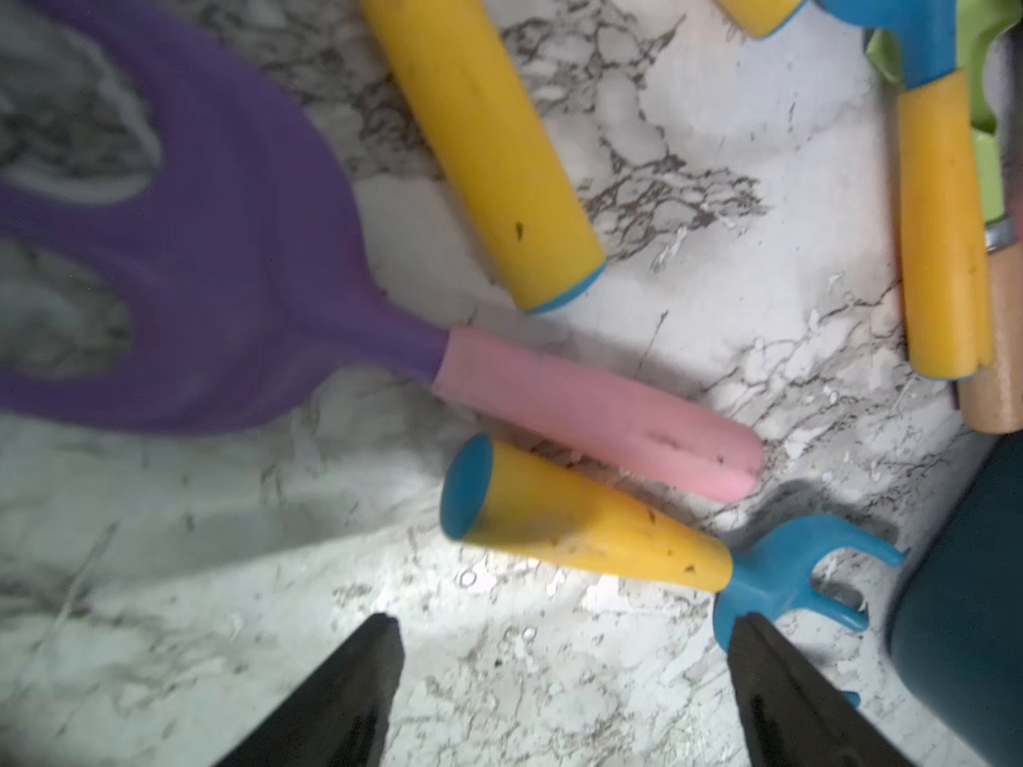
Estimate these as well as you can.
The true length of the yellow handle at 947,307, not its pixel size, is 9.7 centimeters.
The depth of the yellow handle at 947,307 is 15.2 centimeters.
